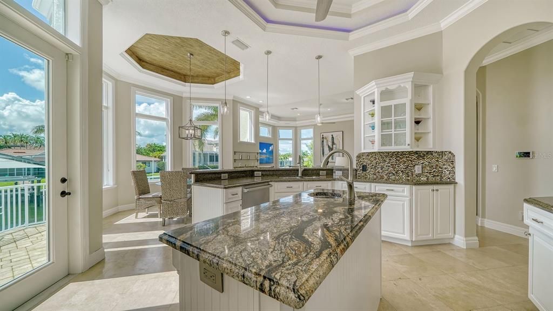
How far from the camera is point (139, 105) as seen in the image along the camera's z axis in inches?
199

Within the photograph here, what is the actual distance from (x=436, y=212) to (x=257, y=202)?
8.01 ft

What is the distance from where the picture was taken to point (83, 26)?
2.25m

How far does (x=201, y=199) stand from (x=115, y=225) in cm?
211

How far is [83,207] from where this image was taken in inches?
85.5

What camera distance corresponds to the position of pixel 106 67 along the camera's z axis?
13.8 feet

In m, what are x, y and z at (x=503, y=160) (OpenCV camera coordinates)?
(3.55, 0.08, 3.29)

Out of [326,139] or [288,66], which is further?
[326,139]

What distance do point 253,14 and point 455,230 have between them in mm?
3955

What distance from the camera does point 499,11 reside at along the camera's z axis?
2387 mm

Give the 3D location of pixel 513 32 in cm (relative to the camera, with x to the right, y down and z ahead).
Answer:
(267, -139, 237)

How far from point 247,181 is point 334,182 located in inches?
56.3

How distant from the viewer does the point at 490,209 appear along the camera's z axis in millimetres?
3492

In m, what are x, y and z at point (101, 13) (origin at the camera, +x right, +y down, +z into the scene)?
(-2.11, -1.71, 2.54)

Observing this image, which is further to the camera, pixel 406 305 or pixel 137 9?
pixel 137 9

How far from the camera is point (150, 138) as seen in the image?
5207 millimetres

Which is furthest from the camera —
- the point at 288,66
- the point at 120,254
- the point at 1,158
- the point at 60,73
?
the point at 288,66

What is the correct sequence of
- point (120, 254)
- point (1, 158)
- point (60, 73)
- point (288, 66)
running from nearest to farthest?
point (1, 158) → point (60, 73) → point (120, 254) → point (288, 66)

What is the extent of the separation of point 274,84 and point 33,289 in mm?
4974

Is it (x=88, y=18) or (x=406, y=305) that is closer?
(x=406, y=305)

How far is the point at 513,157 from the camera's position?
3.19 metres

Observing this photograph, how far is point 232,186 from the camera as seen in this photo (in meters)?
2.71

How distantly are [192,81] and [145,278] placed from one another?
15.6 feet
